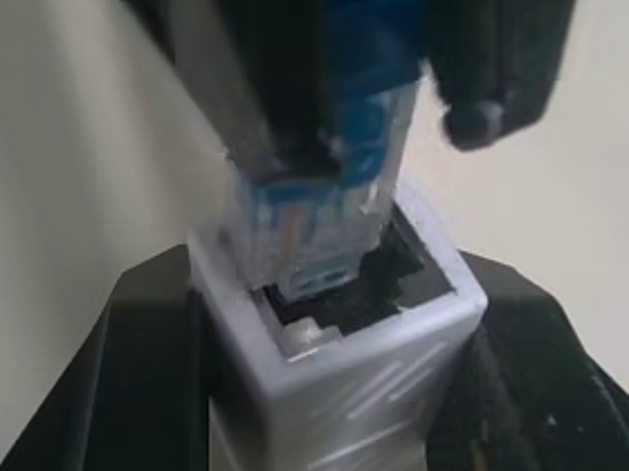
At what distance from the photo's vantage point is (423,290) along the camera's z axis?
77mm

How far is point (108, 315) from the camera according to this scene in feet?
0.241

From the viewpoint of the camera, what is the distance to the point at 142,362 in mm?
69

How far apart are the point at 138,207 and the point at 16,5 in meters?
0.039

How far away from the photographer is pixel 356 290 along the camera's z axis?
0.250ft

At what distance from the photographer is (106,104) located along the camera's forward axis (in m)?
0.122

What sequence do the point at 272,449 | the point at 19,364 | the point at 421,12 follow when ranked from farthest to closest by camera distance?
the point at 19,364 → the point at 272,449 → the point at 421,12

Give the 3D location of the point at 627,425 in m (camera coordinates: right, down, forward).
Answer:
(0.023, 0.014, 0.068)

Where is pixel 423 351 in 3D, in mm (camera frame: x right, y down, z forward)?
(9, 10, 75)

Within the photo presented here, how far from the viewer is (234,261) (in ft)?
0.245

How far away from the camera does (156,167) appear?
4.66 inches

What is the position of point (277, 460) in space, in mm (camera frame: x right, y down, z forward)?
(-3, 20, 80)

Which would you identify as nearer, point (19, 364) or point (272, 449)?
point (272, 449)

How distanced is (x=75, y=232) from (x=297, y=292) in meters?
0.049

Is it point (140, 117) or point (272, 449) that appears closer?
point (272, 449)

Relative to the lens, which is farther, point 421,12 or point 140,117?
point 140,117

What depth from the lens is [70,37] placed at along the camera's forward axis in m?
0.126

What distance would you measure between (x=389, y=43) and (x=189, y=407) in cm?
3.0

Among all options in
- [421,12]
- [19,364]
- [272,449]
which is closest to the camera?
[421,12]

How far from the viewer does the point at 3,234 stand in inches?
4.39

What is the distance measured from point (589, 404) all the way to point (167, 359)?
0.032m
